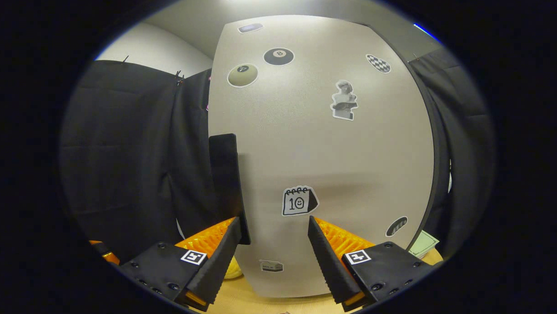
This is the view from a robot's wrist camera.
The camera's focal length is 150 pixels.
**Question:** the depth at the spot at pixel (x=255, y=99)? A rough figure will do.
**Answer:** Approx. 16cm

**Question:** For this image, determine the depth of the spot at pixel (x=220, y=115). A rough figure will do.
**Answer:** Approx. 16cm

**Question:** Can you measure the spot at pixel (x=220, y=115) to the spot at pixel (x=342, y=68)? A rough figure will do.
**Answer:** Approx. 18cm

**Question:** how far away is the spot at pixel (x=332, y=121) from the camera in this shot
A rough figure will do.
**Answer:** Approx. 15cm

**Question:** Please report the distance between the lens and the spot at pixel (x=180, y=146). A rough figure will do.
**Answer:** Approx. 41cm

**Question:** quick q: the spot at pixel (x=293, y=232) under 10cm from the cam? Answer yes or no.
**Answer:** No

